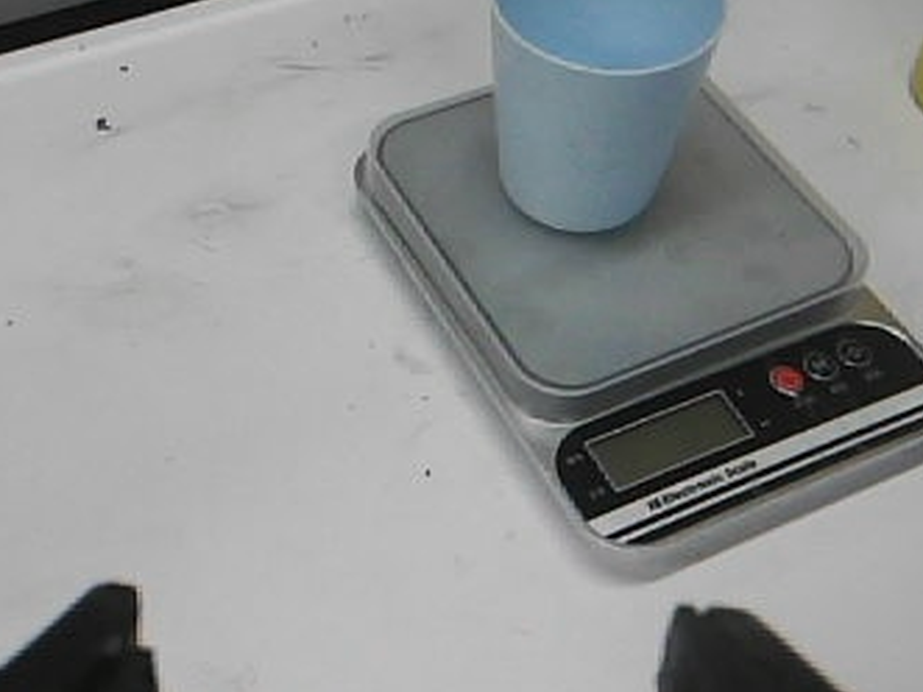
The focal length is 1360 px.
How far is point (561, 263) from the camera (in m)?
0.475
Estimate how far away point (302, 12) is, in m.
0.617
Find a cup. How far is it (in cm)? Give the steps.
Location: (609, 12)
Endpoints: (494, 78), (704, 78)
Size in pixels = 704 − 494 = 210 px
Actual size ≈ 6.6 cm
Depth = focal length × actual size ÷ size in pixels = 1360 × 6.6 ÷ 210 = 42.7 cm
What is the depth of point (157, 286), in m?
0.511
